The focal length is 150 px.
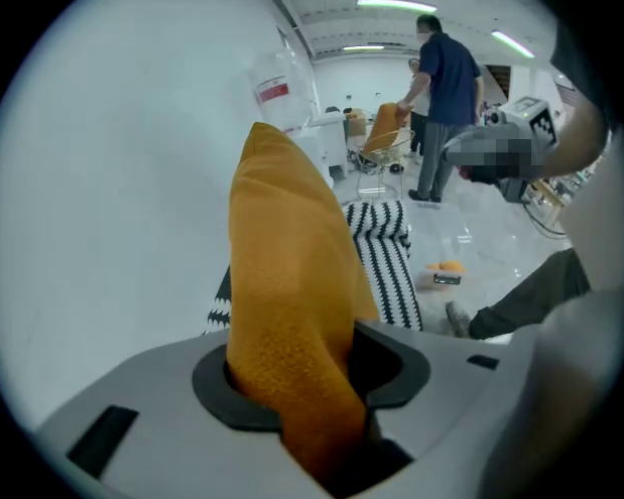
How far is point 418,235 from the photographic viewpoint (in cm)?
109.6

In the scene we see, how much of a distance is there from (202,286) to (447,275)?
1054mm

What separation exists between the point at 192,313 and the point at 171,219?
0.254 meters

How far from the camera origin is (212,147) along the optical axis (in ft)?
1.291

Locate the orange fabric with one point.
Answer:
(293, 297)

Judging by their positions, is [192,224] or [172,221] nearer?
[172,221]

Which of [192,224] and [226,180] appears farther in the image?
[226,180]

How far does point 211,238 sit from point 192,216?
92 millimetres

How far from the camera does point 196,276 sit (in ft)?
1.191

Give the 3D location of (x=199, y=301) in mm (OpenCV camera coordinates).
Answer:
(-321, 151, 364)

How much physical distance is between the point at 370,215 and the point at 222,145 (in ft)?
2.155

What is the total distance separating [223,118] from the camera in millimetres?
412

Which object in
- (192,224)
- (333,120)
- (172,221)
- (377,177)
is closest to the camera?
(172,221)

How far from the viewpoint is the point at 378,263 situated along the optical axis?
64.8 centimetres

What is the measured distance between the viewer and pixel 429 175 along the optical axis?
1.055 m

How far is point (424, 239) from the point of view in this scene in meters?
1.061

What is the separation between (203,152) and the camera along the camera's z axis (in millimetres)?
364

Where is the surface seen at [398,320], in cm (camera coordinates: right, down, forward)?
(31.9, 26.2, 48.9)
